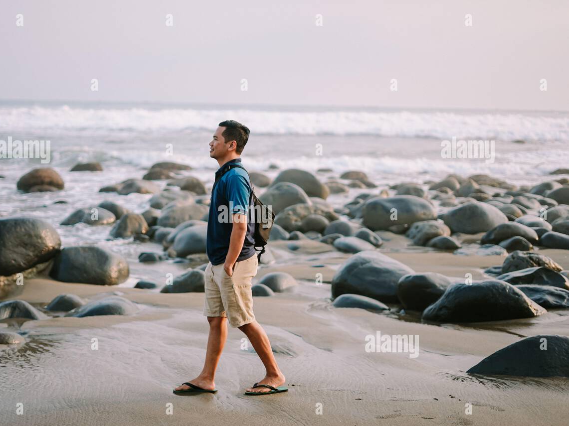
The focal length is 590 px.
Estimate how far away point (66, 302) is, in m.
6.12
